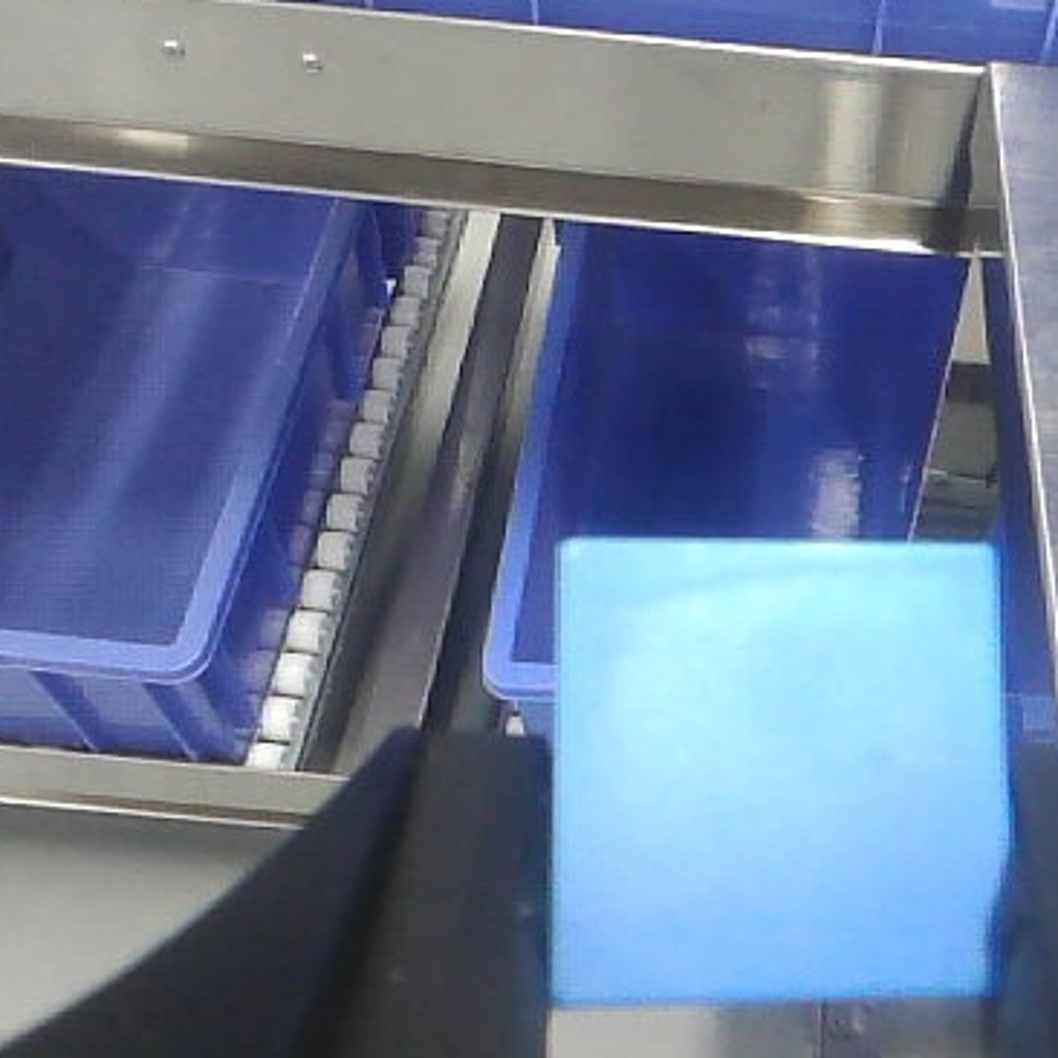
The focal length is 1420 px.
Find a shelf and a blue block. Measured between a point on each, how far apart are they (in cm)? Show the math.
Shelf: pixel (423, 99), depth ~ 57.5 cm
Blue block: pixel (781, 773), depth ~ 10.7 cm
Offset in the image plane ~ 23.3 cm
Depth offset = 57.5 - 10.7 = 46.8 cm
Straight-line distance = sqrt(offset in the image plane**2 + depth offset**2) = sqrt(23.3**2 + 46.8**2) = 52.3 cm
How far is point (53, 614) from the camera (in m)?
0.980
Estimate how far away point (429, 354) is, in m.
1.240
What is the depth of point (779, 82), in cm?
55.6
